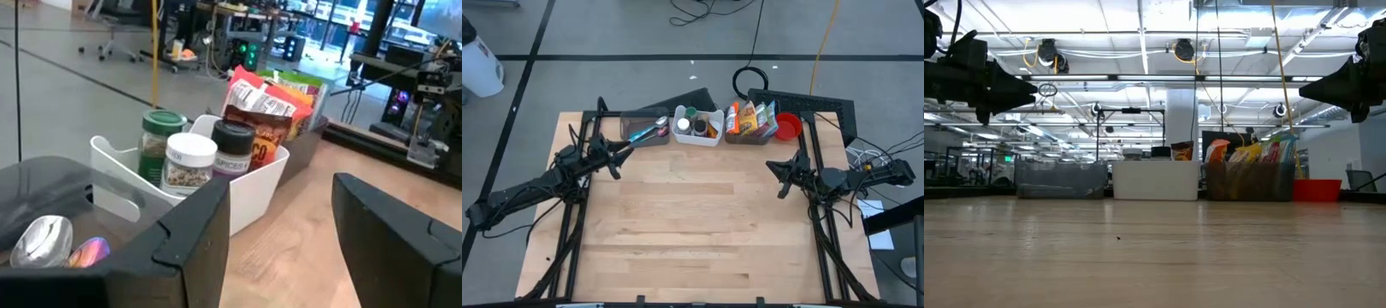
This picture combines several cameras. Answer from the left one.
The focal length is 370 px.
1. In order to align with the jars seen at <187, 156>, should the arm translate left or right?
left
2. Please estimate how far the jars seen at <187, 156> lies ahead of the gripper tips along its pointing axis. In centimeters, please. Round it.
18
